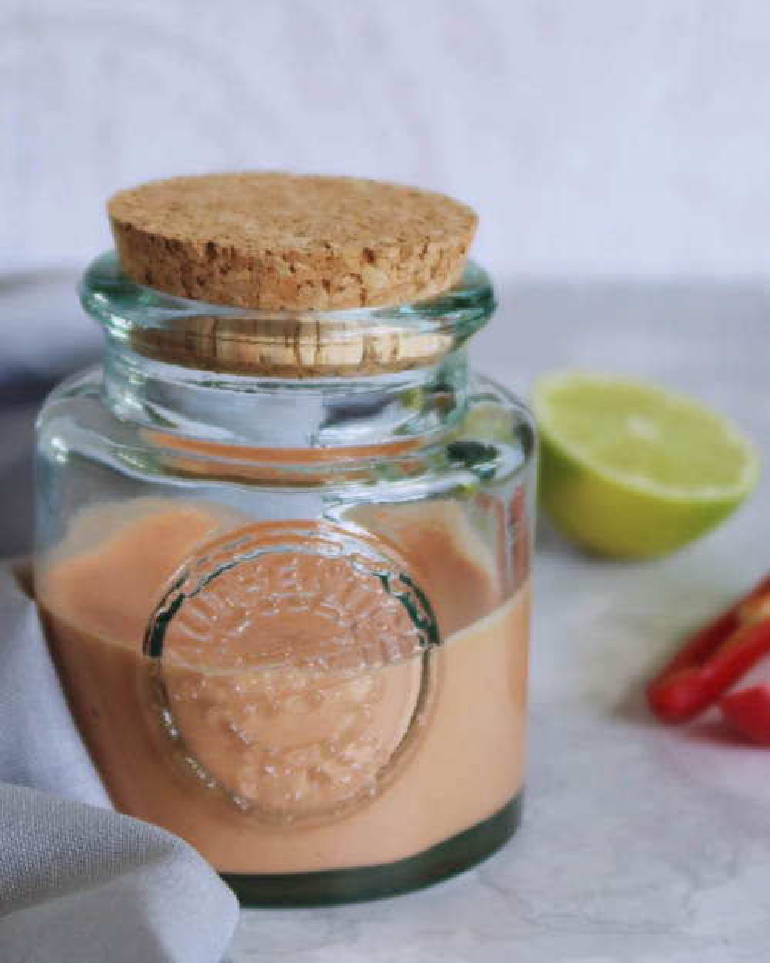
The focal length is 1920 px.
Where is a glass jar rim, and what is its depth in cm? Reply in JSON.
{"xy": [285, 328], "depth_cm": 30.3}
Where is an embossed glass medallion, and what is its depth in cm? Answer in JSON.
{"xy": [293, 667], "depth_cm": 31.6}
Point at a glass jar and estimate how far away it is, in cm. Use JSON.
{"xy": [294, 583], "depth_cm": 31.6}
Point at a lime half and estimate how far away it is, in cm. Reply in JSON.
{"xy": [636, 464], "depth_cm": 48.7}
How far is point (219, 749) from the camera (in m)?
0.320
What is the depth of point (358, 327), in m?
0.305
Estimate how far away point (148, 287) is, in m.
0.313
